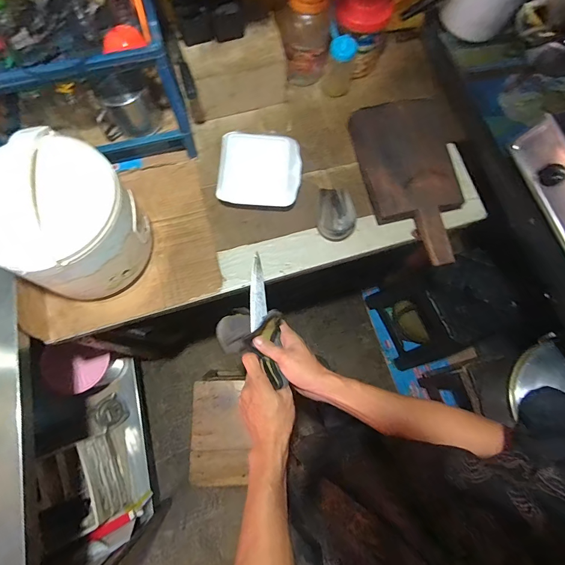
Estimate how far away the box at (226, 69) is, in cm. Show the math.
Opposite edges: (193, 79), (284, 54)
Actual size ≈ 23.7 cm
Size in pixels = sqrt((284 - 193)^2 + (79 - 54)^2) = 94 px
Focal length ≈ 350 px
Distance from the camera = focal length * actual size / size in pixels = 350 * 23.7 / 94 = 88.2 cm
